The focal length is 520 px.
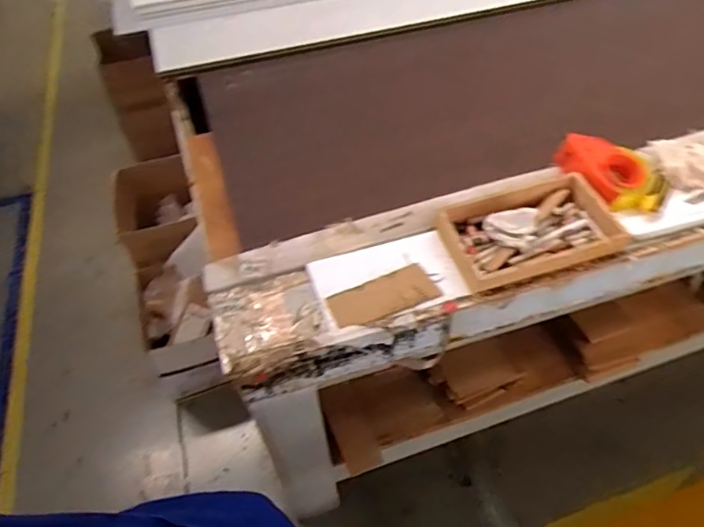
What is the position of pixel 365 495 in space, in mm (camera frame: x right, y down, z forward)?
(38, 642, 1444)

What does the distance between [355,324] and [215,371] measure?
0.919 meters

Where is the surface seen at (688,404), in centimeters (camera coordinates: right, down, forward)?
(98.2, 41.2, 152.1)

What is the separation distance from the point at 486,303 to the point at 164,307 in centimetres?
103.7

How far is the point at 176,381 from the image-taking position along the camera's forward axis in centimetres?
155.5

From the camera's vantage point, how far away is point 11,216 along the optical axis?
7.045 ft

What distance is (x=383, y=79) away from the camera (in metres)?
1.445

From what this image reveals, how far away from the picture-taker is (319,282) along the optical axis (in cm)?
88.6

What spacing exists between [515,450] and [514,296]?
78.2 cm

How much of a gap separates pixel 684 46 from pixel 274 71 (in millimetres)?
1453

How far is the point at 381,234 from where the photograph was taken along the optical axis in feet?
3.117

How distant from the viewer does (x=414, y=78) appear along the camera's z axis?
1.570 metres

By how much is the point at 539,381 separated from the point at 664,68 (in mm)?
1283

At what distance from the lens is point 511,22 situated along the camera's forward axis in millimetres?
1758

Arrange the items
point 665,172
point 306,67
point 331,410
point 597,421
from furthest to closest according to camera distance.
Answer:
point 597,421
point 306,67
point 331,410
point 665,172

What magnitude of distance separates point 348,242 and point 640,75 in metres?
1.543

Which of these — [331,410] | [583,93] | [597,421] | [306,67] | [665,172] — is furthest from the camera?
[583,93]

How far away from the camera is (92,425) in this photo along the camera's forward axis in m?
1.499

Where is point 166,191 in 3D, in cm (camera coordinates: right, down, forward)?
(-61.4, -23.9, 172.7)

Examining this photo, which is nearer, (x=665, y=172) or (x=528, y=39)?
(x=665, y=172)

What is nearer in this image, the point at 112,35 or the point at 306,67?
the point at 306,67

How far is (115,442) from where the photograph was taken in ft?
4.971

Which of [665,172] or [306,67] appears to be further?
[306,67]
